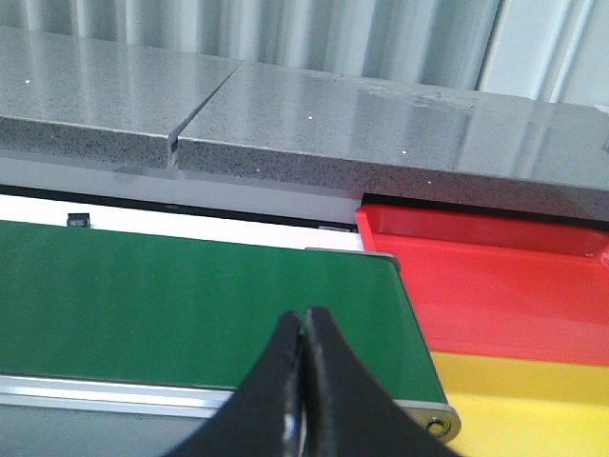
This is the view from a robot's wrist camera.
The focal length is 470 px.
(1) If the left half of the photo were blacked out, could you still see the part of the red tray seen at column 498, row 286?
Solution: yes
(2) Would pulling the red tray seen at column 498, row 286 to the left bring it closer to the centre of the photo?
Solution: yes
